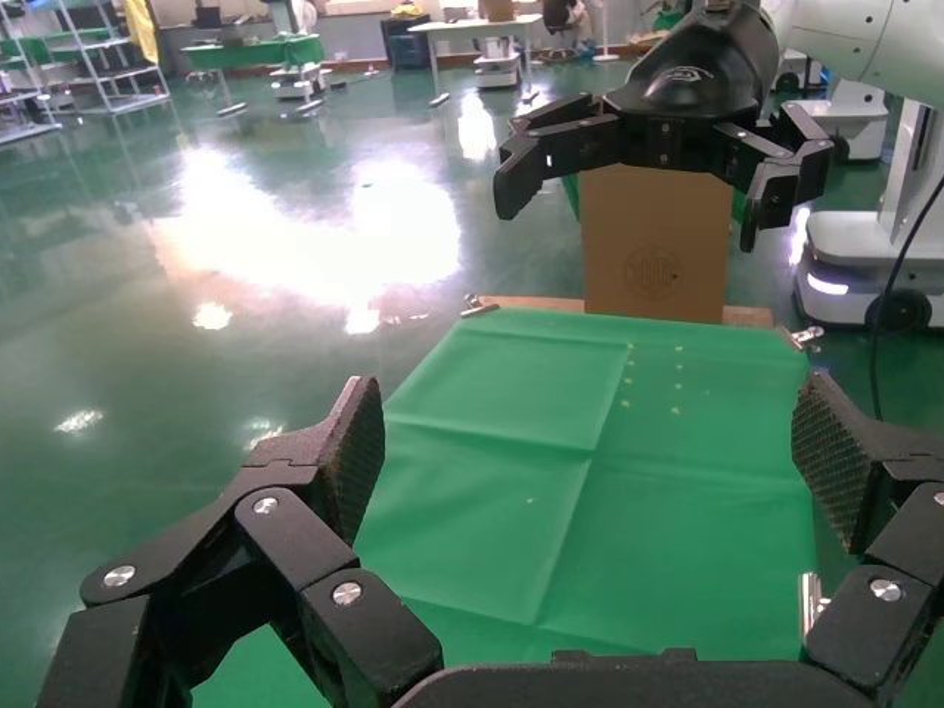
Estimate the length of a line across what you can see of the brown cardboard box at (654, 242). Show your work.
Actual size ≈ 39.3 cm
Opposite edges: (583, 237), (728, 249)
Size in pixels = √((728 - 583)² + (249 - 237)²) = 145 px
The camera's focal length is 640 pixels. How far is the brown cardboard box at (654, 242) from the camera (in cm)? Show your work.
Depth = focal length · actual size / size in pixels = 640 · 39.3 / 145 = 173.5 cm
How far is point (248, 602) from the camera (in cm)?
10.2
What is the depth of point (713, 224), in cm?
170.5
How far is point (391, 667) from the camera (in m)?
0.075
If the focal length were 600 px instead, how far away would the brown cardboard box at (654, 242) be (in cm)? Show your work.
Depth = focal length · actual size / size in pixels = 600 · 39.3 / 145 = 162.6 cm
